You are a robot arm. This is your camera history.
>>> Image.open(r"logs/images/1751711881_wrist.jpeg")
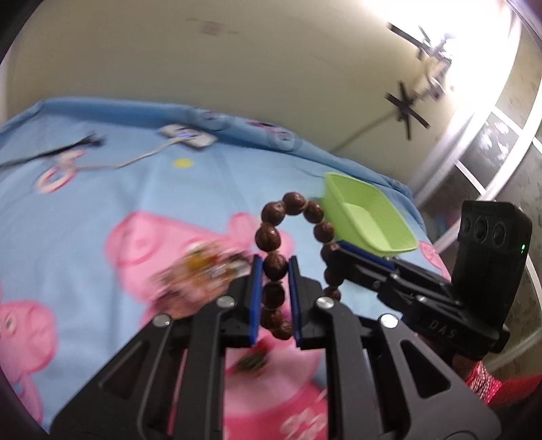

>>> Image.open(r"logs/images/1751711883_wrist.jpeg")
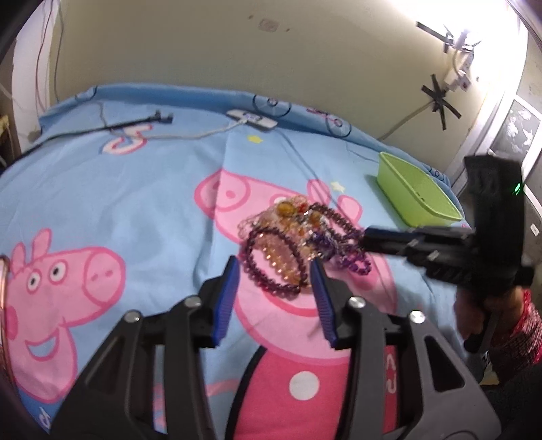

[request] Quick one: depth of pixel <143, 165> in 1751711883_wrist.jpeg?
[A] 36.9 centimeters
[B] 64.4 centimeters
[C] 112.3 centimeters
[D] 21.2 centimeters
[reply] [D] 21.2 centimeters
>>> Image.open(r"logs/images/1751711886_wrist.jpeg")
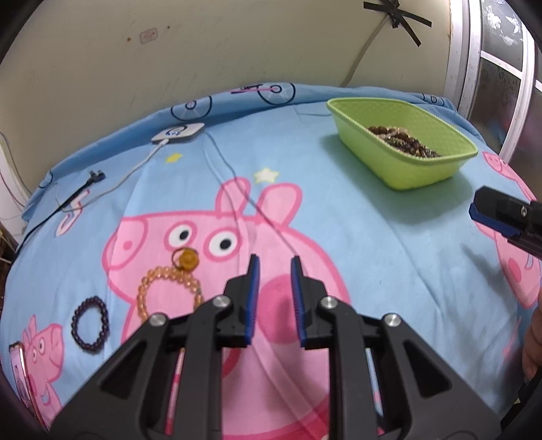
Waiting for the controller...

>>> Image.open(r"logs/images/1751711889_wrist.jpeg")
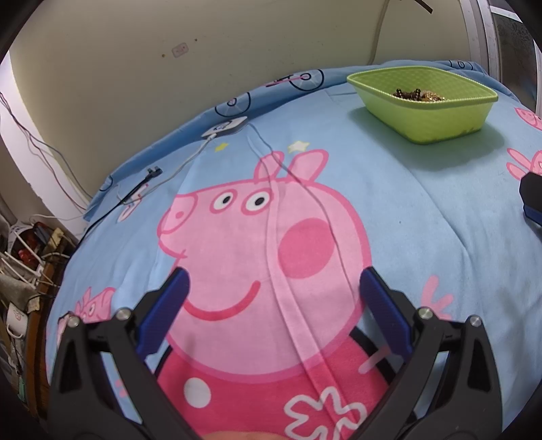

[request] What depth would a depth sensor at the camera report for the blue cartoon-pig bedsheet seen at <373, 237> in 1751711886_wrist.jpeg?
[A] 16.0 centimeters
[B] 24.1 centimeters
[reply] [A] 16.0 centimeters
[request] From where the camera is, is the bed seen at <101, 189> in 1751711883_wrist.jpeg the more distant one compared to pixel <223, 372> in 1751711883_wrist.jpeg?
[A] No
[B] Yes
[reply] [B] Yes
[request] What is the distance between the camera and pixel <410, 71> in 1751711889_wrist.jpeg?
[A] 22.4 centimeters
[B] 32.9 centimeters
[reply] [A] 22.4 centimeters
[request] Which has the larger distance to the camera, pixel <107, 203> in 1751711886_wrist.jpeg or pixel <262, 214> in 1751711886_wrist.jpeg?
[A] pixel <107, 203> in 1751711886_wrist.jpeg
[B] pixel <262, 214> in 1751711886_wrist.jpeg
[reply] [A] pixel <107, 203> in 1751711886_wrist.jpeg
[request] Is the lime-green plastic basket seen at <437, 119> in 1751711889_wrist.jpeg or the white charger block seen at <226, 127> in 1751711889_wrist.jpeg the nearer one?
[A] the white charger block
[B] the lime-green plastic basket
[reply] [B] the lime-green plastic basket
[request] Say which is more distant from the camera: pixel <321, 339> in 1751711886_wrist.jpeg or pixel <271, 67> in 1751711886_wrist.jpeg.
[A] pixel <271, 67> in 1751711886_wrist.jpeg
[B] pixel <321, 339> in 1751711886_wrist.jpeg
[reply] [A] pixel <271, 67> in 1751711886_wrist.jpeg
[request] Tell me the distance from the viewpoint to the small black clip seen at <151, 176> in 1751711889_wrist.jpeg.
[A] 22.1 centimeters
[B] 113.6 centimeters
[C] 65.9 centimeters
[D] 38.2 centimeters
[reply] [D] 38.2 centimeters
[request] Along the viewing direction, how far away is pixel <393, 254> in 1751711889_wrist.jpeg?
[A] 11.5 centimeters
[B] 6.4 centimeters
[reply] [A] 11.5 centimeters
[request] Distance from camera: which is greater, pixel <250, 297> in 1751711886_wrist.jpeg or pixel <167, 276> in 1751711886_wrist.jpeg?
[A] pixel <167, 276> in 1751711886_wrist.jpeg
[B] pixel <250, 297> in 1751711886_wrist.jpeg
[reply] [A] pixel <167, 276> in 1751711886_wrist.jpeg
